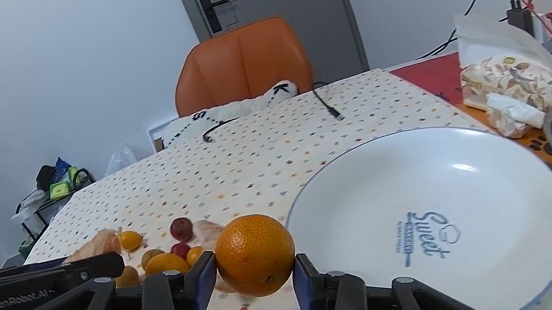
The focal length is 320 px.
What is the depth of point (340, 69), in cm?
175.2
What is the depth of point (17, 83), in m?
1.522
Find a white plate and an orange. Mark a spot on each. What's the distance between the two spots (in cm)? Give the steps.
White plate: at (503, 166), depth ~ 19.7 cm
Orange: at (255, 261), depth ~ 12.0 cm
Gap in the image plane ~ 20.1 cm
Depth gap = 19.7 - 12.0 = 7.7 cm
Distance = sqrt(gap in the image plane**2 + depth gap**2) = sqrt(20.1**2 + 7.7**2) = 21.5 cm
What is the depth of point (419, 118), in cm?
35.5
